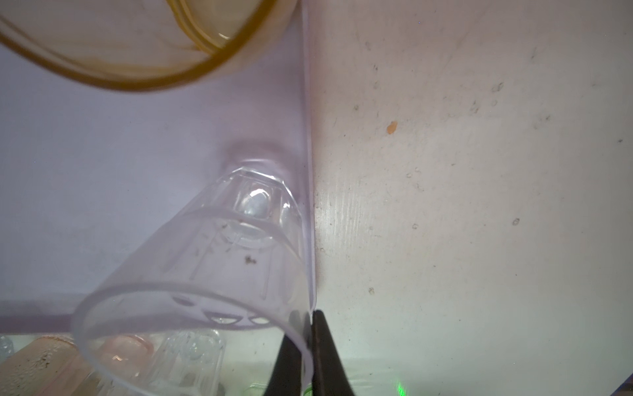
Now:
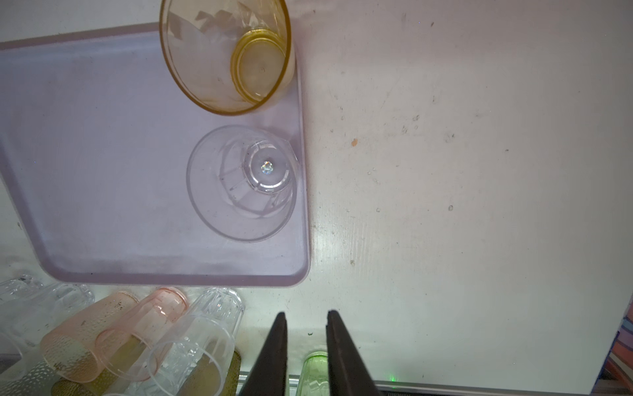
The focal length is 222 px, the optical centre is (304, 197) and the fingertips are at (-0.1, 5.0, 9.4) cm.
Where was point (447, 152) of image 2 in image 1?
[532, 143]
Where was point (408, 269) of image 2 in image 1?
[444, 295]
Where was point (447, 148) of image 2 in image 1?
[533, 138]
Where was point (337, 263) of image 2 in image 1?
[350, 292]
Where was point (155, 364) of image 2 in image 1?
out of view
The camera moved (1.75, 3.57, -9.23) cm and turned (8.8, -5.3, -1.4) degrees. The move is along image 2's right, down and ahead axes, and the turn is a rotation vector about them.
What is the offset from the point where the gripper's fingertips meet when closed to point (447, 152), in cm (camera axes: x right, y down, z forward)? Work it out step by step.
In image 1: (532, 143)
Lens distortion: small
Corrected for the turn = (532, 143) rotated by (-8.8, 5.3, 1.4) degrees = (573, 180)
Shift in x = 573 − 447 = 126 px
Pixels from centre = 573 − 304 = 269 px
Depth = (focal length × move right − pixels from centre × move ahead) ÷ shift = (222 × 1.75 − 269 × (-9.23)) ÷ 126 = (388.5 − (-2482.87)) ÷ 126 = 2871.37 ÷ 126 = 22.8 cm
Right of the camera ≈ 14.8 cm
Down from the camera ≈ -4.3 cm
From the fingertips = (right, down, depth) − fingertips = (14.8, -4.3, 22.8) − (-0.1, 5.0, 9.4) = (14.9, -9.3, 13.4) cm
Between the fingers? no
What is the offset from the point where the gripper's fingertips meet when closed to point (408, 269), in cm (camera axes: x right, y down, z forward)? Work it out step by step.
In image 1: (444, 295)
Lens distortion: small
Corrected for the turn = (444, 295) rotated by (-8.8, 5.3, 1.4) degrees = (486, 352)
Shift in y = 352 − 269 = 83 px
Pixels from centre = 352 − 197 = 155 px
Depth = (focal length × move down − pixels from centre × move ahead) ÷ shift = (222 × 3.57 − 155 × (-9.23)) ÷ 83 = (792.54 − (-1430.65)) ÷ 83 = 2223.19 ÷ 83 = 26.8 cm
Right of the camera ≈ 12.7 cm
Down from the camera ≈ 8.1 cm
From the fingertips = (right, down, depth) − fingertips = (12.7, 8.1, 26.8) − (-0.1, 5.0, 9.4) = (12.8, 3.1, 17.4) cm
Between the fingers? no
